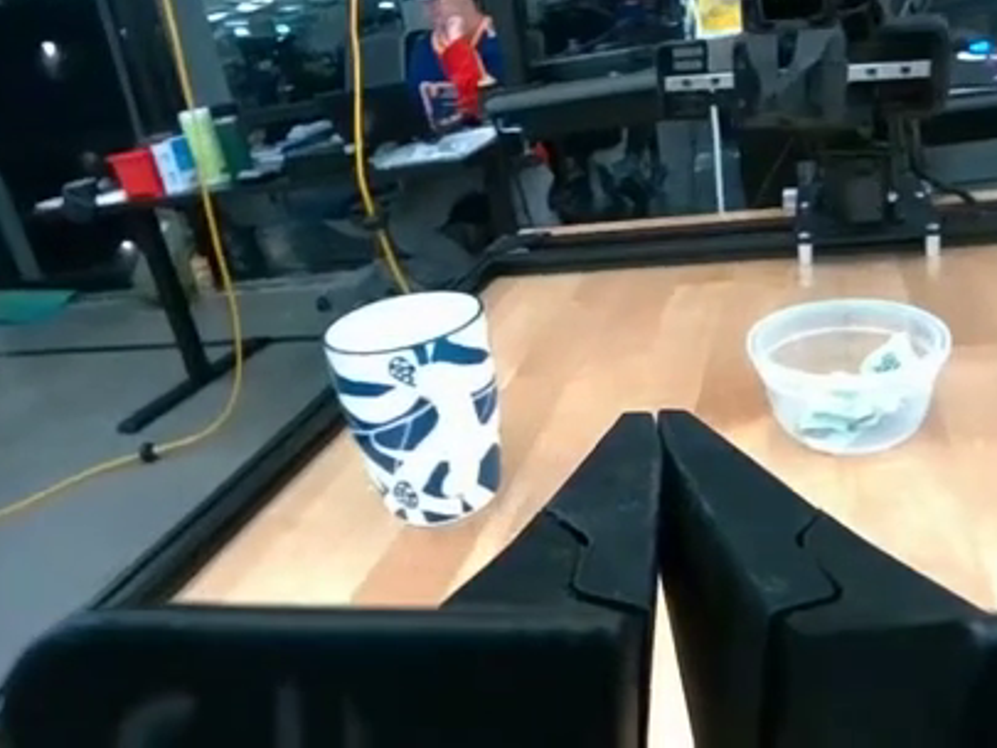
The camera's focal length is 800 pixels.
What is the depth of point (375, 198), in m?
2.17
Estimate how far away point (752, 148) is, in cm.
106.0
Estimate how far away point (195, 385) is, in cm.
304.3
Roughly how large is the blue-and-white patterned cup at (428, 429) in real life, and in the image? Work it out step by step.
True size ≈ 12.5 cm
Endpoints: (396, 299), (451, 521)
Apparent size = √((451 - 396)² + (521 - 299)²) = 229 px
